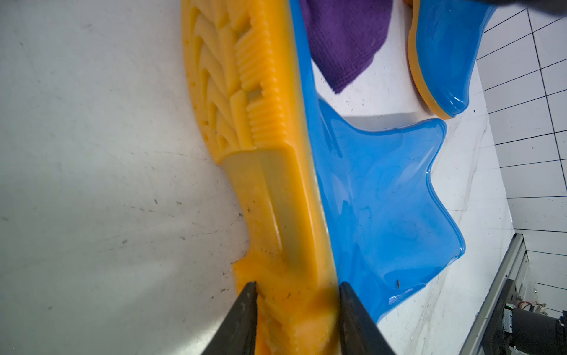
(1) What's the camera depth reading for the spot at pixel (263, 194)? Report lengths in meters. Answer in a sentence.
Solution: From the look of it, the spot at pixel (263, 194) is 0.084 m from the camera.
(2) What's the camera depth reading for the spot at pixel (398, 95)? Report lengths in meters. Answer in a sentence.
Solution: From the look of it, the spot at pixel (398, 95) is 0.255 m from the camera.
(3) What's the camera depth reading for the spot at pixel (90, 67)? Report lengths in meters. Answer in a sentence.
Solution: From the look of it, the spot at pixel (90, 67) is 0.094 m from the camera.
